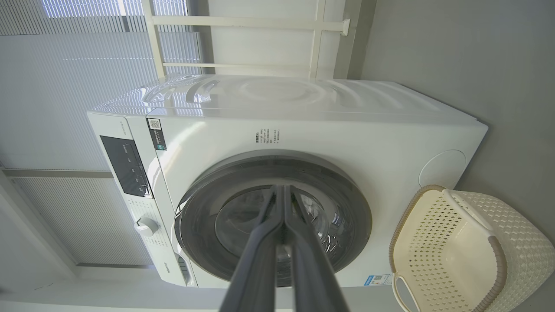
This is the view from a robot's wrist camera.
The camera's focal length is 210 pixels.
### Pick the farther one: pixel (458, 257) or pixel (341, 67). Use a full sentence.
Ranking pixel (458, 257) and pixel (341, 67) by depth, the farther comes out as pixel (341, 67).

### how far is pixel (128, 82) from pixel (399, 114) in real life
Measure in inches. Use a full sentence.
Taking depth into account, pixel (399, 114) and pixel (128, 82) are 49in apart.

### Checking: how far is pixel (116, 146) from my camera right now? Measure in inches. Use a full sentence.
The distance from the camera to pixel (116, 146) is 17in.

